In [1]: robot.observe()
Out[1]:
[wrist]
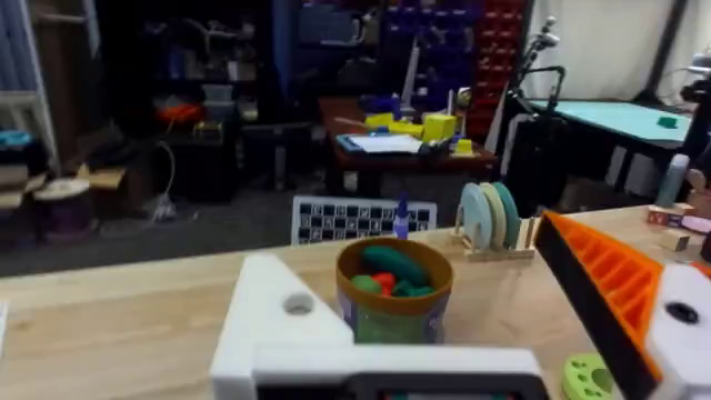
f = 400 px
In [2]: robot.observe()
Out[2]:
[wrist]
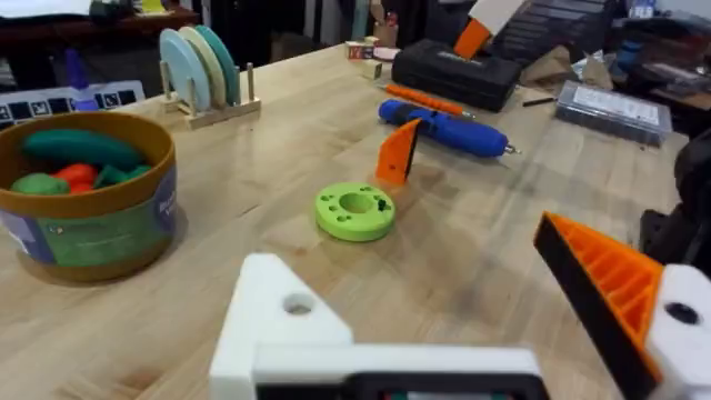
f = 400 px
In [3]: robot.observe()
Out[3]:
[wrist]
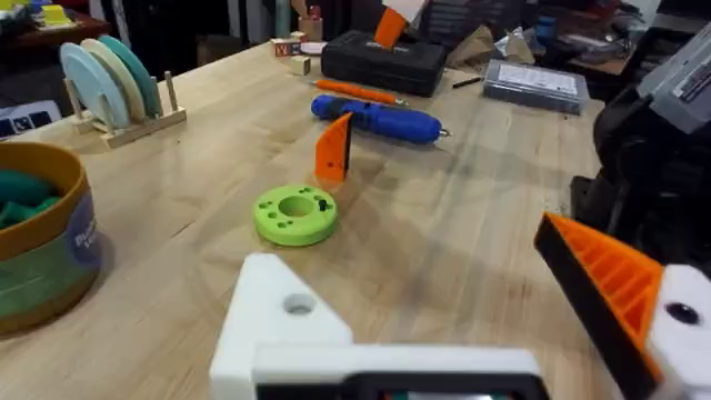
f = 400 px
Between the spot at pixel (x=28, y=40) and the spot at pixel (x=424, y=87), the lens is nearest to the spot at pixel (x=424, y=87).
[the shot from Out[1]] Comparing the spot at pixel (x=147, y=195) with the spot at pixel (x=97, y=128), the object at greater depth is the spot at pixel (x=97, y=128).
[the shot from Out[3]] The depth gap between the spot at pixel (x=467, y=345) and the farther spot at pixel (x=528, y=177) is 0.23 m.
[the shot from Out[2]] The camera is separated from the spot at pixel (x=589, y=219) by 0.51 m.
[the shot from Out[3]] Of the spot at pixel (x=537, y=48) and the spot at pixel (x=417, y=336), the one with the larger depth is the spot at pixel (x=537, y=48).
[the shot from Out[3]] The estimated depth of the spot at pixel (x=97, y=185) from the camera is 0.47 m.
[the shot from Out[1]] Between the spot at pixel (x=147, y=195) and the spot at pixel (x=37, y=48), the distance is 1.30 m.
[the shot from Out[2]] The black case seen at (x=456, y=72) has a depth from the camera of 0.76 m.
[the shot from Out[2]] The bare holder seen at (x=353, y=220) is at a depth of 0.42 m.
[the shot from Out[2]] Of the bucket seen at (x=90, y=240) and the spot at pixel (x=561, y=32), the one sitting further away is the spot at pixel (x=561, y=32).
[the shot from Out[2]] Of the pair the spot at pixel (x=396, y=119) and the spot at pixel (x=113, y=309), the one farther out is the spot at pixel (x=396, y=119).
